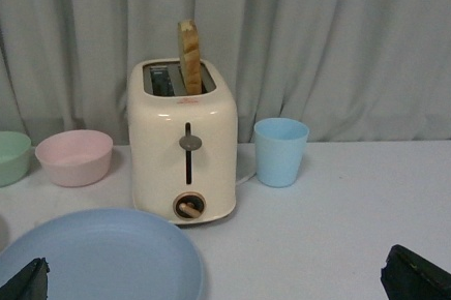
[request] Work out where to send the fingers, relative to themselves, to reach the blue plate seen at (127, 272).
[reply] left: 5.1 centimetres; down: 25.8 centimetres; forward: 26.1 centimetres
[request] What's the forward offset of the toaster from the fingertips along the tool axis?
[reply] 33.6 centimetres
